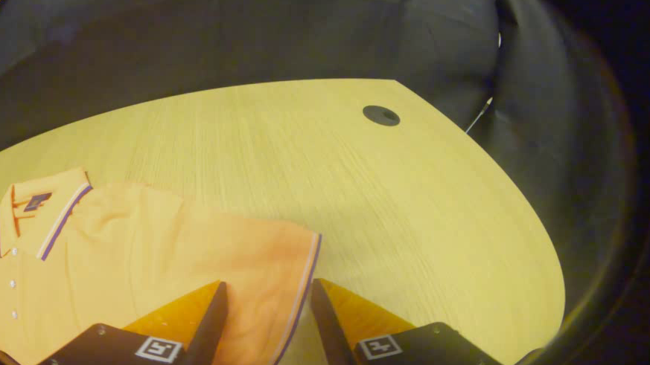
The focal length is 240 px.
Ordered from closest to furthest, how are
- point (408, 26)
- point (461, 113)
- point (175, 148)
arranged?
point (175, 148) < point (408, 26) < point (461, 113)

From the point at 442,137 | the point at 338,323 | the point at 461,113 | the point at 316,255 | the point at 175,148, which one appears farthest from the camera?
the point at 461,113

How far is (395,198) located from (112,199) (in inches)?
9.76

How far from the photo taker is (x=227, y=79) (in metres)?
0.325

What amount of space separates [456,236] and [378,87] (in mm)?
299

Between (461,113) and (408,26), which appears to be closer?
(408,26)

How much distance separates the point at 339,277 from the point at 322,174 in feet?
0.321

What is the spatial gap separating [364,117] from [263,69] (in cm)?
19.4

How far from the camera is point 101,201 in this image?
143 mm

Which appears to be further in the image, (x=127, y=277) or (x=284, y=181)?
(x=284, y=181)

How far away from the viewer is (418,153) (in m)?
0.246

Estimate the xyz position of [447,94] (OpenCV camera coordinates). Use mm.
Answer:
(302, -226, 471)

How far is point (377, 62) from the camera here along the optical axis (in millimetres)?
399

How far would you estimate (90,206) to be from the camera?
13.8 cm

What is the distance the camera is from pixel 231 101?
10.95 inches

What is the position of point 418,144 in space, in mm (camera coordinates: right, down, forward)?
(111, -48, 259)

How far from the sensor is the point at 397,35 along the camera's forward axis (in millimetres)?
359

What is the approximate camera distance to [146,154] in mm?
191

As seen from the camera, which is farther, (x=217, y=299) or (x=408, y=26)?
(x=408, y=26)

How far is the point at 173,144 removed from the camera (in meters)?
0.207

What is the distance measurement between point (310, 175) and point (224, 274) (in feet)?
0.367

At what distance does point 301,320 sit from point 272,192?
0.107m

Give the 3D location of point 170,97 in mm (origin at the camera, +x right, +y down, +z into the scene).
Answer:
(-227, -152, 286)
